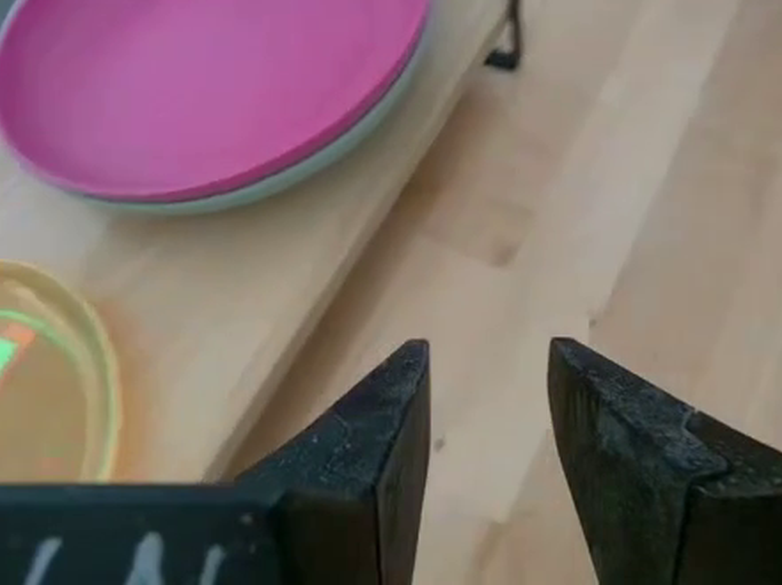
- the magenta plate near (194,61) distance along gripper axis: 17.6 centimeters
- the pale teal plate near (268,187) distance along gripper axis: 11.2 centimeters
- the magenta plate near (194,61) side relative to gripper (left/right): left
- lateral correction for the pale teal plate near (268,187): left 7.3 centimeters
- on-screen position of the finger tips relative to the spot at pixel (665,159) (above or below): below
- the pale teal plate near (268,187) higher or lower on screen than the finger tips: higher
